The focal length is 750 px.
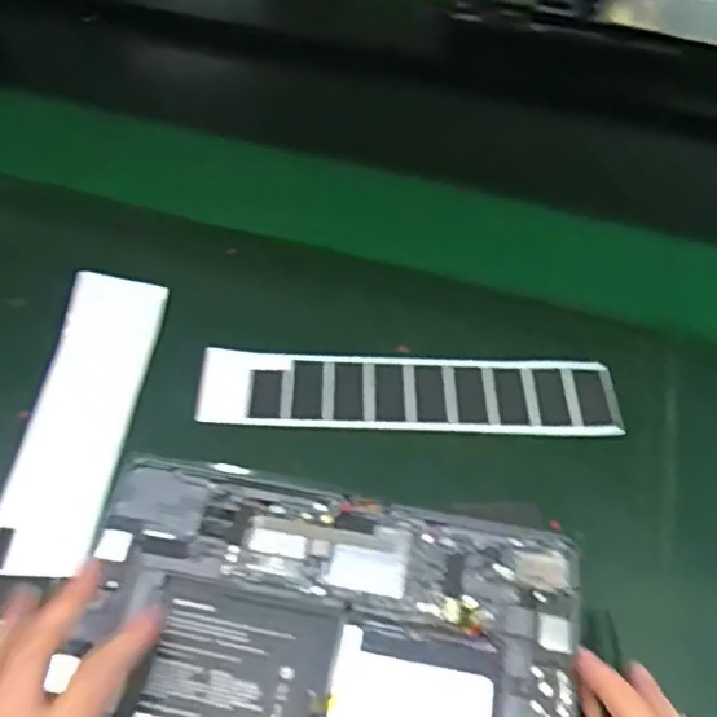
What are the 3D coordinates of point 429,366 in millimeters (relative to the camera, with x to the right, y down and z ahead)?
(48, 6, 514)

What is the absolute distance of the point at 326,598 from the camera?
1.282ft

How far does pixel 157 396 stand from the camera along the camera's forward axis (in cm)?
48.6

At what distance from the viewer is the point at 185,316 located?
0.528 m

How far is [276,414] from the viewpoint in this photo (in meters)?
0.481

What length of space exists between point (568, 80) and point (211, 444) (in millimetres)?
602

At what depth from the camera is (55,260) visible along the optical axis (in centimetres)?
65.2

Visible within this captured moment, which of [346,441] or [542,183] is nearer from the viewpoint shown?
[346,441]

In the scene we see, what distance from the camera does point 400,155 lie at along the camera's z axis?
87.4 centimetres

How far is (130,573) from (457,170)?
624mm

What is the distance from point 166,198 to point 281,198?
0.332 ft

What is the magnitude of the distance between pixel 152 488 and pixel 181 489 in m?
0.016

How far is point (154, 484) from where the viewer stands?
0.424m

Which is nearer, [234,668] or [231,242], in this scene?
[234,668]

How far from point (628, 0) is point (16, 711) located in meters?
1.147

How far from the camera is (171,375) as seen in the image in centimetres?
49.6

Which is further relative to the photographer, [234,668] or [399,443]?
[399,443]

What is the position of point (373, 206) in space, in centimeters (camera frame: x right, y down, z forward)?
(1.3, -13.8, 68.2)

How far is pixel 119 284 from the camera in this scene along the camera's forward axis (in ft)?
1.689

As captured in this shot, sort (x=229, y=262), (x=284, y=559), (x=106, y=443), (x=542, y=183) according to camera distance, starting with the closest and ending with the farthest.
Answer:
(x=284, y=559) < (x=106, y=443) < (x=229, y=262) < (x=542, y=183)

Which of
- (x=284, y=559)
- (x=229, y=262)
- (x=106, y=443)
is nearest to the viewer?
(x=284, y=559)

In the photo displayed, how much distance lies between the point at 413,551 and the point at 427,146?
57.7 cm

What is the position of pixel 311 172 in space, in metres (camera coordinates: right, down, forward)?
(-0.042, -0.166, 0.671)
